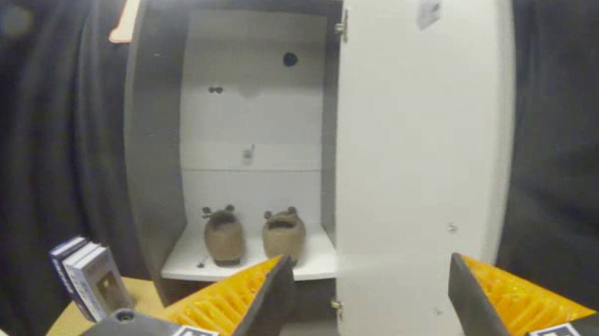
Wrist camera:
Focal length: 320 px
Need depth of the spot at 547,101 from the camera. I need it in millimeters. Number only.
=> 788
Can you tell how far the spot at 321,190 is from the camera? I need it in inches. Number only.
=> 32.0
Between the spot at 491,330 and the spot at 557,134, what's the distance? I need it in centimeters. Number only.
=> 101.2
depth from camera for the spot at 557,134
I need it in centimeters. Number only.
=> 76.1
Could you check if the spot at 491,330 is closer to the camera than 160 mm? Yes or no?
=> Yes
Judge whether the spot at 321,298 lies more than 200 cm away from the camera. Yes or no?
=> No
